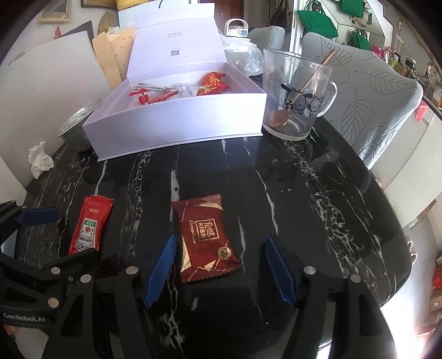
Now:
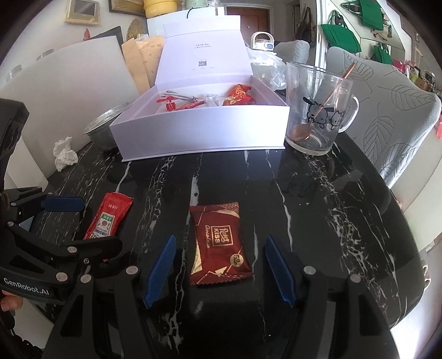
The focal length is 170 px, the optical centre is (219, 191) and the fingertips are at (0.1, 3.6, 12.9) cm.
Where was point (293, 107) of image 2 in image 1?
[269, 92]
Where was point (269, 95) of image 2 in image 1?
[245, 82]
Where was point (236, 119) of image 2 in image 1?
[212, 109]
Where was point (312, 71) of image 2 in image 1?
[289, 58]
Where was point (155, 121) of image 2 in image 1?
[129, 117]
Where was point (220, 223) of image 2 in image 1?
[204, 217]
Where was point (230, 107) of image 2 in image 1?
[205, 97]
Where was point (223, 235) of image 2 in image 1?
[208, 229]
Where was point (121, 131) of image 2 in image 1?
[95, 130]
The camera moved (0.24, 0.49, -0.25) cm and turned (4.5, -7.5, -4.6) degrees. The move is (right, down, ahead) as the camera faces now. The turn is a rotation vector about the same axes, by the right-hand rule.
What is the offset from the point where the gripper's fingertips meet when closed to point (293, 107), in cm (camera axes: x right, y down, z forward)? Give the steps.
Same point in image 1: (269, 92)
Lens distortion: too large to triangulate
Depth ≈ 16.5 cm
Right of the camera ≈ 8.5 cm
Down from the camera ≈ -9.7 cm
Offset = (right, down, depth) - fingertips = (8.5, -9.7, 16.5) - (0.1, 3.6, 12.9) = (8.4, -13.3, 3.6) cm
Would closing now pinch that exact spot? no
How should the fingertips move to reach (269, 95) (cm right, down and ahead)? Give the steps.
Same point in image 1: (245, 82)
Lens distortion: too large to triangulate
Depth ≈ 22.5 cm
Right of the camera ≈ 7.7 cm
Down from the camera ≈ -14.9 cm
Offset = (right, down, depth) - fingertips = (7.7, -14.9, 22.5) - (0.1, 3.6, 12.9) = (7.6, -18.5, 9.6) cm
Would closing now pinch that exact spot? no
